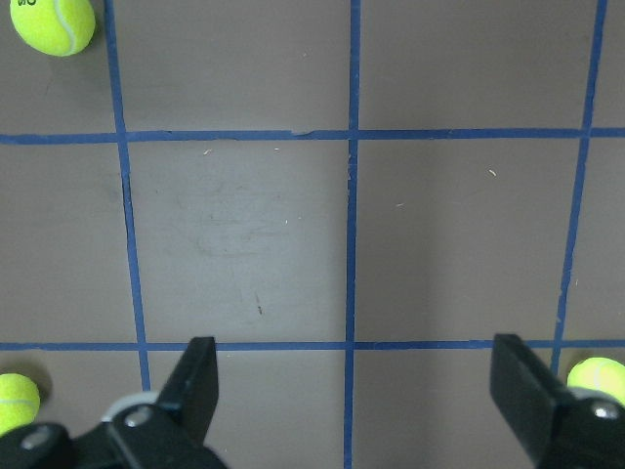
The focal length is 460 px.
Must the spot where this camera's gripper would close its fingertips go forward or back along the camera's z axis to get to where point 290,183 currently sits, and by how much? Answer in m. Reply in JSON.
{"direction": "forward", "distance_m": 0.321}

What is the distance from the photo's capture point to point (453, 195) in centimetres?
48.4

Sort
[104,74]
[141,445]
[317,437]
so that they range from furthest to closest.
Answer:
[317,437], [104,74], [141,445]

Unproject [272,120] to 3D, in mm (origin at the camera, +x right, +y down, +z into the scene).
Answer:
(-48, -114, 465)

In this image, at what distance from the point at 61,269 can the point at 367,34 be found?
40.9 cm

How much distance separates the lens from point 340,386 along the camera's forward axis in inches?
21.11

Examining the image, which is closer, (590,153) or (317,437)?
(590,153)

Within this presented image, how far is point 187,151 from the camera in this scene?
0.472m

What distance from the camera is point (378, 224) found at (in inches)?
19.32

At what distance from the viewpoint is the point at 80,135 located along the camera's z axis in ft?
1.533

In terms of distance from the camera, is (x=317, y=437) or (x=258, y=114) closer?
(x=258, y=114)

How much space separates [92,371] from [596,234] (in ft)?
1.929

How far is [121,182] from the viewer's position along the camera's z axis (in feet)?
1.571

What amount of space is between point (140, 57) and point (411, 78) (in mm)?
270

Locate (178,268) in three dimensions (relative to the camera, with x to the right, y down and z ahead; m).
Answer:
(-0.156, 0.039, 0.501)

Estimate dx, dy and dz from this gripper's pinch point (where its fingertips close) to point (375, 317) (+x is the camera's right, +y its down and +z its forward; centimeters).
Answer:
(5.1, 5.6, 35.7)

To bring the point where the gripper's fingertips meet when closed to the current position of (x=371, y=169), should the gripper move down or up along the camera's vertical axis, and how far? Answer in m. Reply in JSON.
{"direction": "up", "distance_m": 0.105}

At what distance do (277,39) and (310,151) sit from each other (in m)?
0.113

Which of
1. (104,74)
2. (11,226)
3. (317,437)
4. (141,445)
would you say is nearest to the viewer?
(141,445)

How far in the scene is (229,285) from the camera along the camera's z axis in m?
0.506

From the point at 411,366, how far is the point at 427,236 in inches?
6.14

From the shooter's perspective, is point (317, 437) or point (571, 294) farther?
point (317, 437)

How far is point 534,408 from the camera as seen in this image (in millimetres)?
114

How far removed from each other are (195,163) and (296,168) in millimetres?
104

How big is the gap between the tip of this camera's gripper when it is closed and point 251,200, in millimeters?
343

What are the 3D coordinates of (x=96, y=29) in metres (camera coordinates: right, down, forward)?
(-0.219, -0.198, 0.444)

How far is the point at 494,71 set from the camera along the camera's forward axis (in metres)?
0.455
